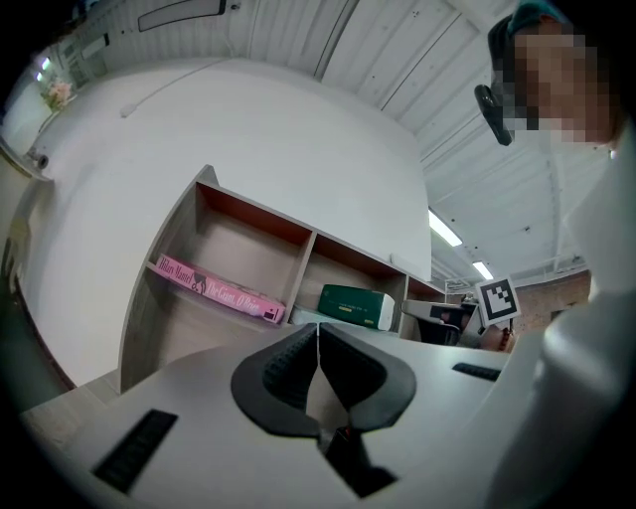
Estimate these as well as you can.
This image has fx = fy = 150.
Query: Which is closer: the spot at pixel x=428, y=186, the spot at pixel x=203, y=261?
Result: the spot at pixel x=203, y=261
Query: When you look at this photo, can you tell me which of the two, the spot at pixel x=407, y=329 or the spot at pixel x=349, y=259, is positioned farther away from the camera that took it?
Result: the spot at pixel x=407, y=329
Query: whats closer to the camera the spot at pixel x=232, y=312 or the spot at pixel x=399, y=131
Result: the spot at pixel x=232, y=312
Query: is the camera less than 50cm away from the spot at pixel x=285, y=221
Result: yes
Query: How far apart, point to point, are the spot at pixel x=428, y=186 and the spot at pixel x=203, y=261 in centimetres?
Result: 242.2cm
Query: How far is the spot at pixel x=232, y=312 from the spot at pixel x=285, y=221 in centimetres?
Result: 28.0cm
